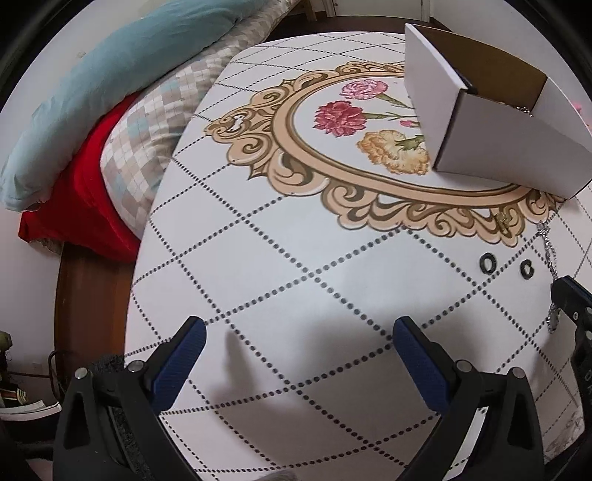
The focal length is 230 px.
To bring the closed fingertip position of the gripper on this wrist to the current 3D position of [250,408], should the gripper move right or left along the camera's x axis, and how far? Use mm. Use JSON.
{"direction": "left", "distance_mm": 30}

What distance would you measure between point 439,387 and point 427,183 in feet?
0.40

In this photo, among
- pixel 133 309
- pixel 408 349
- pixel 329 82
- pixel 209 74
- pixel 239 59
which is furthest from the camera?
pixel 209 74

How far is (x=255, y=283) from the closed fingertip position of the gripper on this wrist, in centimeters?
3.1

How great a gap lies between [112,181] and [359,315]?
1.028 feet

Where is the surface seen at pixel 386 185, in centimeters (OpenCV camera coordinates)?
(5.7, -4.3, 13.5)

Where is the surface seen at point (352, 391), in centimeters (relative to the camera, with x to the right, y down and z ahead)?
(3.0, 7.8, 10.6)

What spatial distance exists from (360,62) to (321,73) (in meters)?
0.05

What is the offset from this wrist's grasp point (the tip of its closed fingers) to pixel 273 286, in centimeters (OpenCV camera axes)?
(-1.5, -1.4, 0.3)

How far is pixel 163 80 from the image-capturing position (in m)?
0.24

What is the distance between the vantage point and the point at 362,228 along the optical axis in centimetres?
13.1

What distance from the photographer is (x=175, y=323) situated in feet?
0.47

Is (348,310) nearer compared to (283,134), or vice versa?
(348,310)

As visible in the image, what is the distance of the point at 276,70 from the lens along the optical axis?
20.9 centimetres

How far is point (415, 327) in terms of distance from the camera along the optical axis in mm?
92

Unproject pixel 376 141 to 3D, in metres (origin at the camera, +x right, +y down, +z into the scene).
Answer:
(0.057, -0.082, 0.147)

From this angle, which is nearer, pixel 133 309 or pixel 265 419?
pixel 265 419

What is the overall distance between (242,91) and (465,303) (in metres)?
0.29

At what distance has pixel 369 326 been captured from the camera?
0.12 metres

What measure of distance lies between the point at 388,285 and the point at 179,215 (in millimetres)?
165

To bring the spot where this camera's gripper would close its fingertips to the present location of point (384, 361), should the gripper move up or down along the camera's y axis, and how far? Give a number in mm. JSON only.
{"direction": "down", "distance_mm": 25}

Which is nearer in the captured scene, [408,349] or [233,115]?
[408,349]

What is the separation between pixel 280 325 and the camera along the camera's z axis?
126 mm

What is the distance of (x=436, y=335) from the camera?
104 mm

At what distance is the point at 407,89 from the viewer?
15.6cm

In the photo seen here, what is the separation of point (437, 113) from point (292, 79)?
0.16 metres

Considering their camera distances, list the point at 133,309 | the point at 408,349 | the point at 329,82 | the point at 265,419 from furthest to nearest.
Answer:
the point at 329,82 → the point at 133,309 → the point at 265,419 → the point at 408,349
